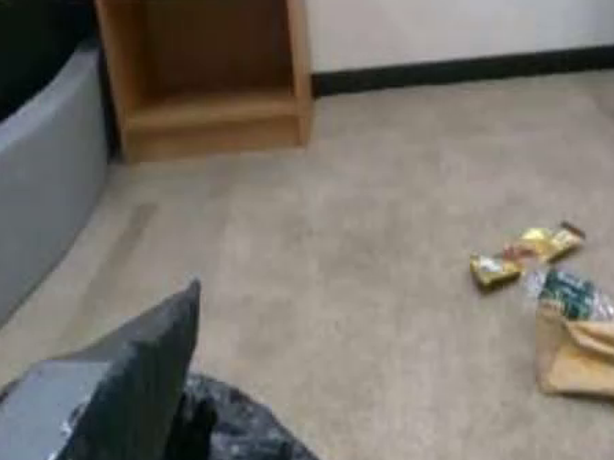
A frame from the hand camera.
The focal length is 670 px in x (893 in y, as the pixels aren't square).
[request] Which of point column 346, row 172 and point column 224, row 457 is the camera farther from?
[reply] Point column 346, row 172 is further away.
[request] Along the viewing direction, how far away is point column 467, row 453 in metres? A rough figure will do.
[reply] Close to 0.7m.
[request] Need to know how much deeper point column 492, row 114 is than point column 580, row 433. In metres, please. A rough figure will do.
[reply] 0.9m behind.
